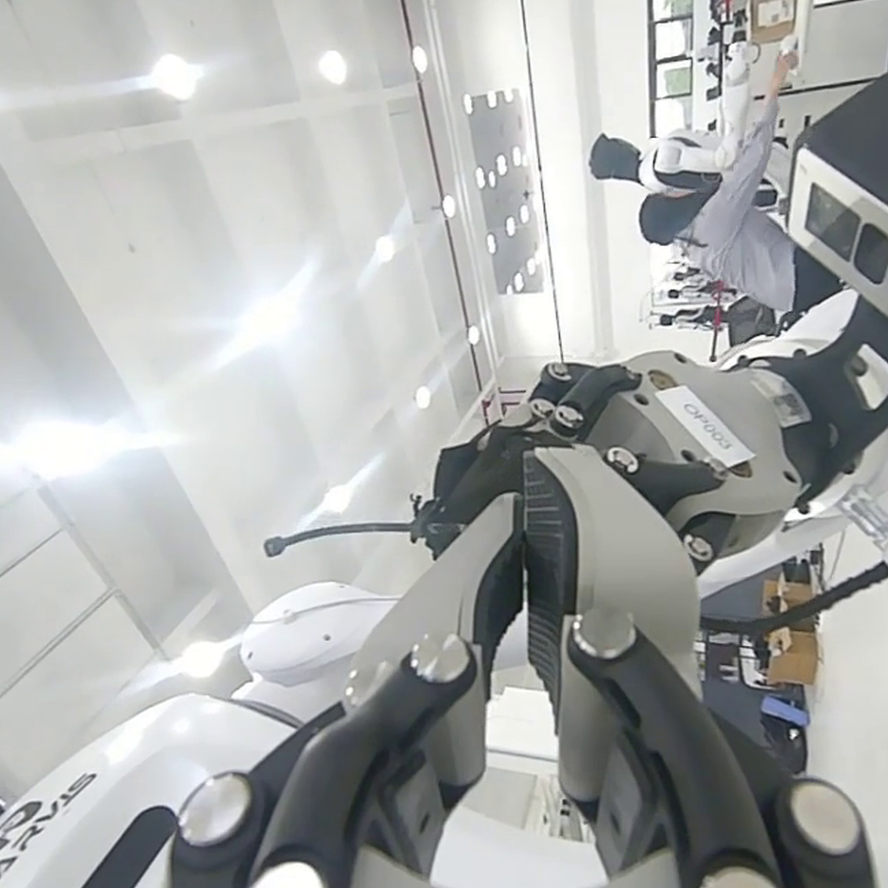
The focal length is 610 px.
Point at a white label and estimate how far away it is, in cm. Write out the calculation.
Position in the image: (693, 413)
Endpoints: (669, 388), (741, 464)
Size in the image = √((741 - 669)² + (464 - 388)²) = 105 px
Actual size ≈ 3.5 cm
Depth = focal length · actual size / size in the image = 610 · 3.5 / 105 = 20.3 cm
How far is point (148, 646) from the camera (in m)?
4.644
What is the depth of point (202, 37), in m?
4.293
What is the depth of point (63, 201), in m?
3.595
